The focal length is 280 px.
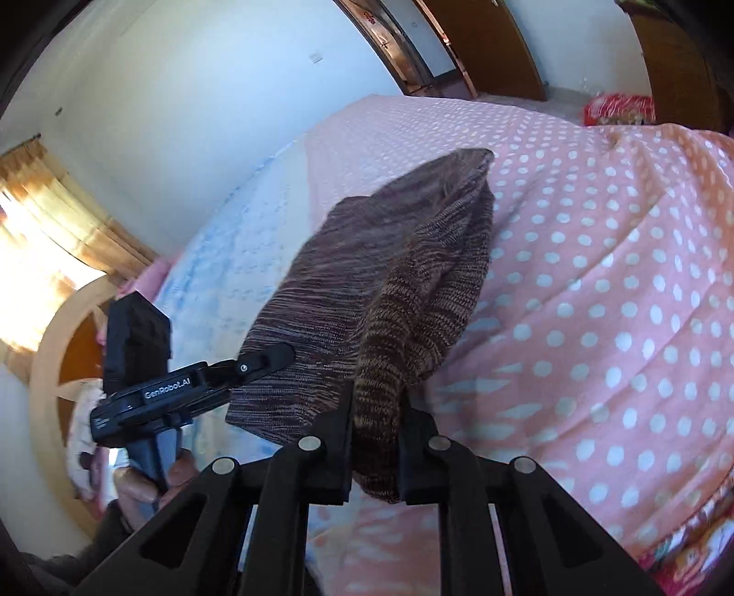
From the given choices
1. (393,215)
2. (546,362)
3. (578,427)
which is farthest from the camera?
(393,215)

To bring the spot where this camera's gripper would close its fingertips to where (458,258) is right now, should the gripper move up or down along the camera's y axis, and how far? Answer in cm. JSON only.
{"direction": "up", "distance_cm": 6.9}

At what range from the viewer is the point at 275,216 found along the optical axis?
56.0 centimetres

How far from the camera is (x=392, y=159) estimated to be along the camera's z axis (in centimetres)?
39.6

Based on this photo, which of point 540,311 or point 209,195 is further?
point 209,195

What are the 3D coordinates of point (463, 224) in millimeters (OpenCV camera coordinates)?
(57, -56, 161)

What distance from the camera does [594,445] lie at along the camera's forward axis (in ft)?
0.282

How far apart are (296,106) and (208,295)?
2.108 metres

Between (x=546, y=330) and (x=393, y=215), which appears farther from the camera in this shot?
(x=393, y=215)

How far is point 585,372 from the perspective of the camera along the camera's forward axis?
10.5cm

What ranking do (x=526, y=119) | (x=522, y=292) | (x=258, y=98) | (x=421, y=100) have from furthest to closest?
1. (x=258, y=98)
2. (x=421, y=100)
3. (x=526, y=119)
4. (x=522, y=292)

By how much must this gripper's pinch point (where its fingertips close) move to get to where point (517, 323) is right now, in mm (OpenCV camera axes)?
(80, -32, 11)

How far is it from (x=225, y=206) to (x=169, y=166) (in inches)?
53.84

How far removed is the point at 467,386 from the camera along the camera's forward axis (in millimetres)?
138

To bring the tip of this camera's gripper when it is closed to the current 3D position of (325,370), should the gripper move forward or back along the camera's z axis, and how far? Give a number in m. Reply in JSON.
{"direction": "forward", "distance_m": 0.063}

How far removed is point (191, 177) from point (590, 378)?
2.810 metres

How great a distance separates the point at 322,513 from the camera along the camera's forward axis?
151mm

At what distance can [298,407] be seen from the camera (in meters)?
0.193

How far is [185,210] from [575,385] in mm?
2909

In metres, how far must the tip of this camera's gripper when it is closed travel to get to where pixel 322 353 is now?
0.079

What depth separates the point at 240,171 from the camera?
2.046 metres

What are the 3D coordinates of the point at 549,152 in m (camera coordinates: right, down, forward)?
(0.177, -0.161, 0.202)

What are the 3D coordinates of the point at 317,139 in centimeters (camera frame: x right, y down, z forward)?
(-20.7, -69.1, 94.0)

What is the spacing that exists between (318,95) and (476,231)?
7.959 ft

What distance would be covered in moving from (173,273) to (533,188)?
4.756ft

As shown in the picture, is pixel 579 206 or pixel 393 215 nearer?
pixel 579 206

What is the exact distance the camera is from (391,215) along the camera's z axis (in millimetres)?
245
